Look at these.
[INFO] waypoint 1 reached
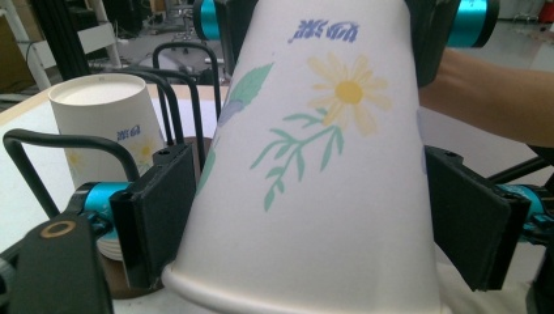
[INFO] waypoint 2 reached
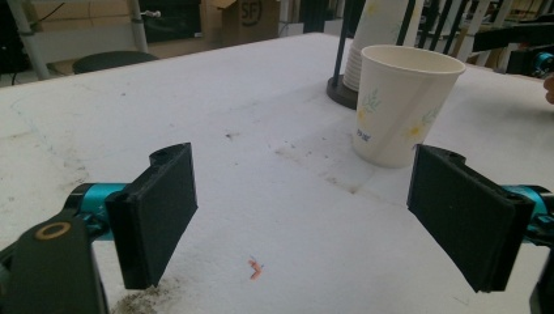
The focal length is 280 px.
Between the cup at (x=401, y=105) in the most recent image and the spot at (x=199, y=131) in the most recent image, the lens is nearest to the cup at (x=401, y=105) in the most recent image.
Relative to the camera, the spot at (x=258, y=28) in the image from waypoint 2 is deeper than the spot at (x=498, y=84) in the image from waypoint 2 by 191.8 cm.
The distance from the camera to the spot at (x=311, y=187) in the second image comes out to 20.0 cm.
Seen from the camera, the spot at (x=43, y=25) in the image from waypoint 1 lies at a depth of 104.6 cm.
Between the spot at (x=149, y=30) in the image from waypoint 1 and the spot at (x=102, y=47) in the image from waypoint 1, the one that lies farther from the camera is the spot at (x=149, y=30) in the image from waypoint 1.
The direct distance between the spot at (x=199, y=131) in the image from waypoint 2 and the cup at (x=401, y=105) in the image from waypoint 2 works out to 17.0 cm.
